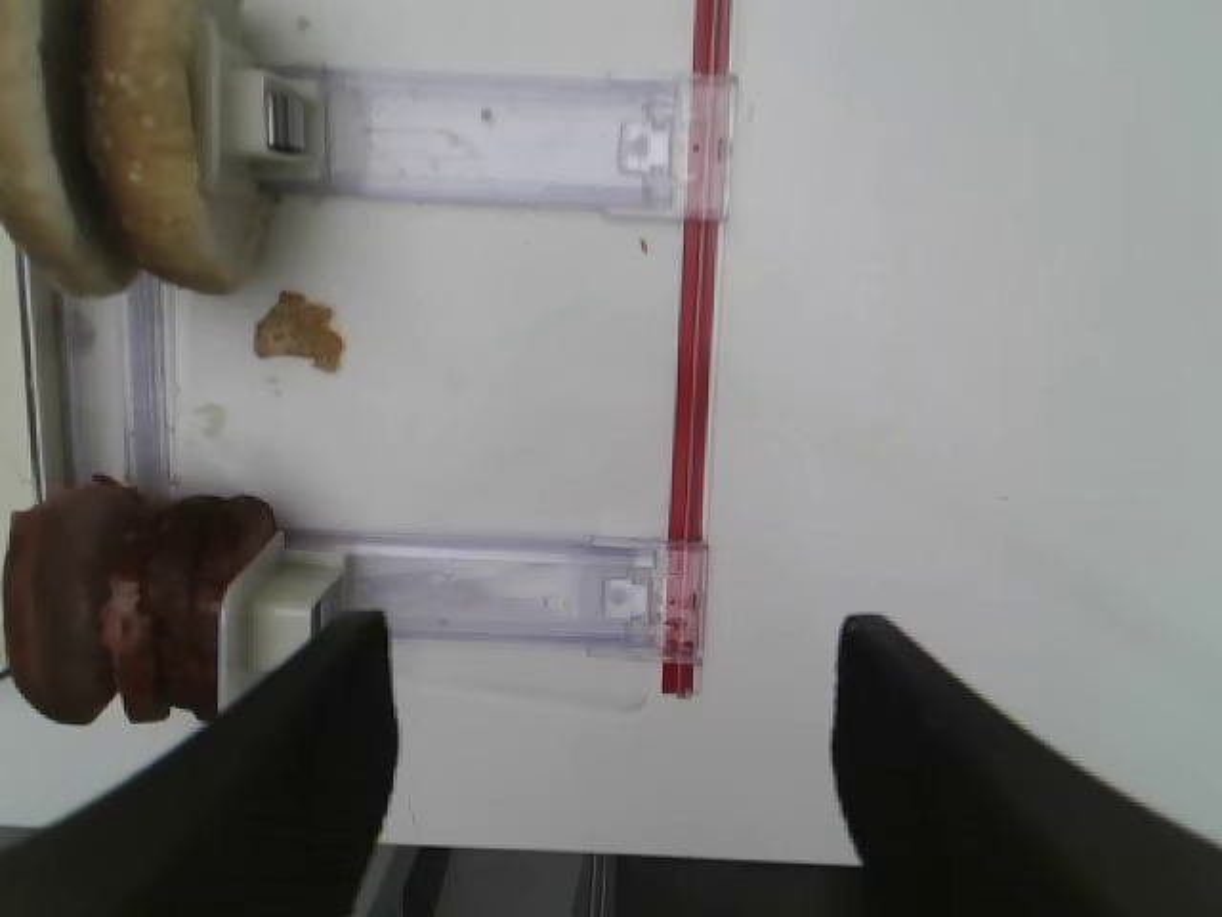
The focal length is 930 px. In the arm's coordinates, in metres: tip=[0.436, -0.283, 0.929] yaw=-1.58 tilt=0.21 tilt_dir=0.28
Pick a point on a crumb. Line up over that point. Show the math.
Crumb: pixel (294, 329)
Where the gripper would land: (643, 442)
Gap right in the image ≈ -0.105 m
Gap up in the image ≈ 0.033 m
Image right, in the arm's axes = (cos(yaw), sin(yaw)) = (cos(-1.58), sin(-1.58)) = (-0.009, -1.000)
Image up, in the arm's axes = (-sin(yaw), cos(yaw)) = (1.000, -0.009)
Move = gap right * image right + gap up * image up = -0.105 * (-0.009, -1.000) + 0.033 * (1.000, -0.009) = (0.034, 0.105) m
Target = tip + move = (0.436, -0.283) + (0.034, 0.105) = (0.470, -0.178) m
Distance to move = sqrt(0.034^2 + 0.105^2) = 0.110 m
Already lined up (within 0.02 m)? 0.110 >= 0.02, so no
